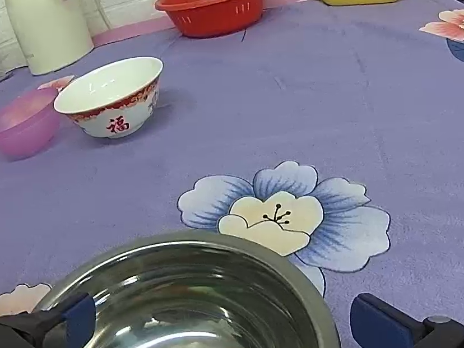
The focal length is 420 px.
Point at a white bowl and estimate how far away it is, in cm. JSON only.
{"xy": [107, 110], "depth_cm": 34.4}
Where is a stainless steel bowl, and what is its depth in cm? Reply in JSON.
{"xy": [217, 302], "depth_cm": 15.6}
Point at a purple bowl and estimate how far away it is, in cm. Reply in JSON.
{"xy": [23, 127], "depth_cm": 38.4}
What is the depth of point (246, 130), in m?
0.351
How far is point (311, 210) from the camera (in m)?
0.257
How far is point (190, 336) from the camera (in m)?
0.160
